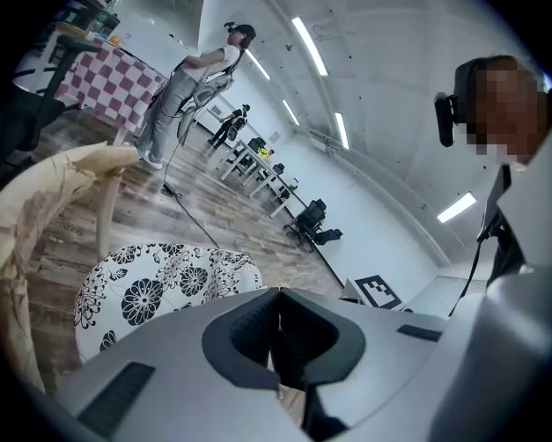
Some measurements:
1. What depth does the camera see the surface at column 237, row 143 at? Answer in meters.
2.341m
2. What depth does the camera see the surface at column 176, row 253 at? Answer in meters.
0.316m
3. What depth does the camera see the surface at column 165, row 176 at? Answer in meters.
1.126m
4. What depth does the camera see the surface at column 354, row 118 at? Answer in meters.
2.947m
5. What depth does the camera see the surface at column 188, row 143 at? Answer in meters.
2.231m
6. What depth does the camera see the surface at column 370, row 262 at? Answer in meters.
3.093m
